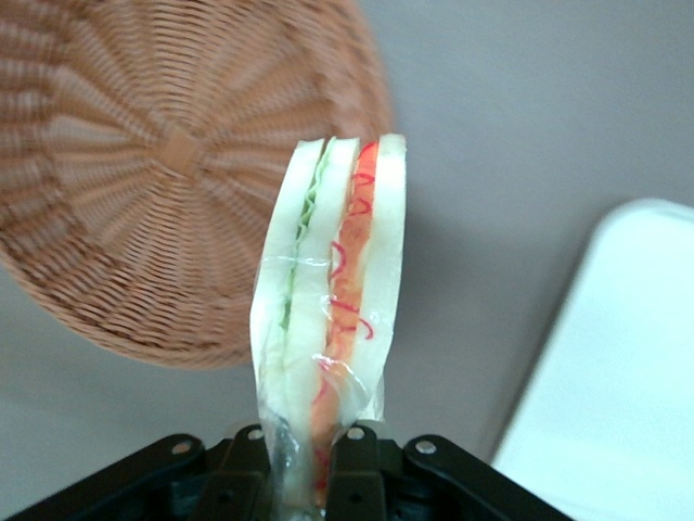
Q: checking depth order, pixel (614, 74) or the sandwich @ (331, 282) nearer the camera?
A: The sandwich @ (331, 282).
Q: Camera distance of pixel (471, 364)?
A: Approximately 32.8 cm.
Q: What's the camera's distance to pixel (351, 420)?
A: Approximately 12.2 cm.
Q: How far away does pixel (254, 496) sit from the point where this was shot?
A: Approximately 8.8 cm.
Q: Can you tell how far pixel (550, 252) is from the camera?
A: Approximately 29.6 cm.
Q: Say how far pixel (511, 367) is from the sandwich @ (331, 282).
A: Approximately 24.0 cm.
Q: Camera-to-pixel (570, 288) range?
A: Approximately 30.1 cm.
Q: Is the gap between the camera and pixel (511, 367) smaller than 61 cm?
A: Yes.
